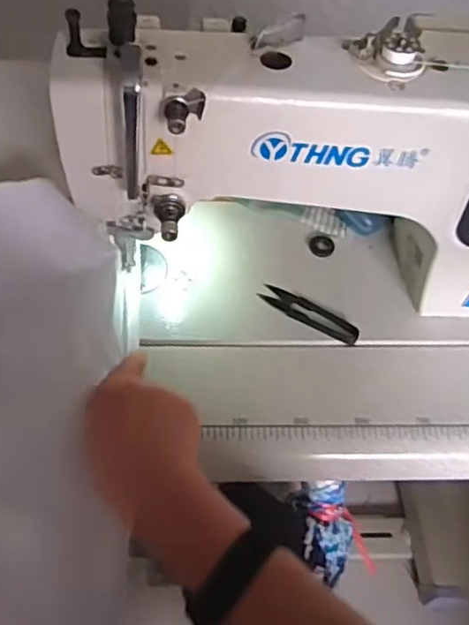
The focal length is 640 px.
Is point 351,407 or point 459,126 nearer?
point 459,126

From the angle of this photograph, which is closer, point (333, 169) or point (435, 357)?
point (333, 169)

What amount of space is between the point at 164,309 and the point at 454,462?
0.928 ft

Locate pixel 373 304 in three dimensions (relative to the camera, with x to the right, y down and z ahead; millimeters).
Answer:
(131, -8, 614)

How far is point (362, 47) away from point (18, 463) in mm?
384

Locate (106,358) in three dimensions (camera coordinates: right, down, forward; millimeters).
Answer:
(-108, 39, 532)

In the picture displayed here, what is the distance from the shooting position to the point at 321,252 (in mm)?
647

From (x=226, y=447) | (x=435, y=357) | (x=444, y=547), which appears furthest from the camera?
(x=444, y=547)

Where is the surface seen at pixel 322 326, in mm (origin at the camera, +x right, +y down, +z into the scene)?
(80, 12, 590)

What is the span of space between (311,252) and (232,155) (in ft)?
0.702

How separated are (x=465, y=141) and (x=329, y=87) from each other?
0.102 metres

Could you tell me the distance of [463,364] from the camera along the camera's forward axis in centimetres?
59.3

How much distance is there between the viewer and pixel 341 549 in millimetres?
721

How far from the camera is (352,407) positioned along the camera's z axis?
549mm

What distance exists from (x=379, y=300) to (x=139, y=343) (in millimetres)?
233

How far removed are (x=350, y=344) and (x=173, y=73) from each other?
29.0 cm

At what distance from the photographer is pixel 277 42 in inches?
17.62

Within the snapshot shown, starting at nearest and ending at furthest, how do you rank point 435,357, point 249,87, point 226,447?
point 249,87 → point 226,447 → point 435,357

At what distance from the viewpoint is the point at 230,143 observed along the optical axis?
444mm

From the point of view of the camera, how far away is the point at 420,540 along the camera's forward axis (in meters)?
1.218

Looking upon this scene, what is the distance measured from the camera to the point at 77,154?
44.7 cm

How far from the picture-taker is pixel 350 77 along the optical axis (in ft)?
1.445

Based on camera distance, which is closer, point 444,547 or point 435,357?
point 435,357
